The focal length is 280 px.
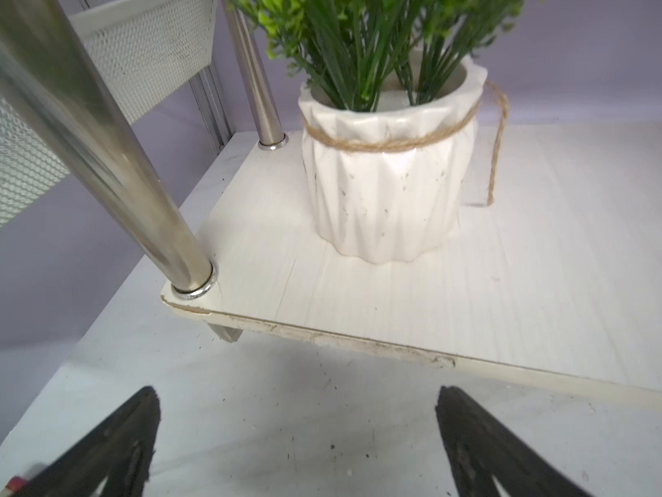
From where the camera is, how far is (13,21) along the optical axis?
0.228ft

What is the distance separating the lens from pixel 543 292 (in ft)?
0.49

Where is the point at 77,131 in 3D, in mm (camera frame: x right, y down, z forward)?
(-88, -38, 88)

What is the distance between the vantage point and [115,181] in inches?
4.13

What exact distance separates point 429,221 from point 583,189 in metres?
0.12

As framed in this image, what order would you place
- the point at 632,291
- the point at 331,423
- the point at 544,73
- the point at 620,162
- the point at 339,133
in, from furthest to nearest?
the point at 544,73, the point at 620,162, the point at 331,423, the point at 632,291, the point at 339,133

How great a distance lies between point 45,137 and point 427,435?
22.3 cm

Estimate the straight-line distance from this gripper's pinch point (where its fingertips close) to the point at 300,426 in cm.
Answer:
9.9

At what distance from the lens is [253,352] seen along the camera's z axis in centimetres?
21.1

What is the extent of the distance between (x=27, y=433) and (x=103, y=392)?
57 millimetres

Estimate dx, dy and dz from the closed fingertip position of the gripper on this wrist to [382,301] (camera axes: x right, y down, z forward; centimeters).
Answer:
(3.7, -2.3, 5.9)

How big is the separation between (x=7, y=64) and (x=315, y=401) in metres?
0.20

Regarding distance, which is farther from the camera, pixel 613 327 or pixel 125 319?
pixel 125 319

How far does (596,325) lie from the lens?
0.449 feet

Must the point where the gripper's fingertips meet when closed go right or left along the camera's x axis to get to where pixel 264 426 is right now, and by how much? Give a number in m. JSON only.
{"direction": "left", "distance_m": 0.034}

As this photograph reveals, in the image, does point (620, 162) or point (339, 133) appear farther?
point (620, 162)

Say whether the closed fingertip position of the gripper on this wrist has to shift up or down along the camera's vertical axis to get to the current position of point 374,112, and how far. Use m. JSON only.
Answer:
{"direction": "up", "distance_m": 0.102}

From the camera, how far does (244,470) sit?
163 millimetres

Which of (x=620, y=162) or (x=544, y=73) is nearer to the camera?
(x=620, y=162)

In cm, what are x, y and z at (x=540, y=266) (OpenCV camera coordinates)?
(11.0, 0.9, 16.0)

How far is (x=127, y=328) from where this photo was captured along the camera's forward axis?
9.28 inches

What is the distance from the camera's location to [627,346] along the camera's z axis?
0.427ft

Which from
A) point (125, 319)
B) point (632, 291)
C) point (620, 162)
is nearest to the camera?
point (632, 291)

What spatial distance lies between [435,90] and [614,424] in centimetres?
19.2

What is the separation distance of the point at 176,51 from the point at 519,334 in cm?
25.0

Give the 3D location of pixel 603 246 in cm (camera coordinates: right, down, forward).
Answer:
(14.5, -0.1, 16.4)

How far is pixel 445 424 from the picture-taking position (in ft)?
0.32
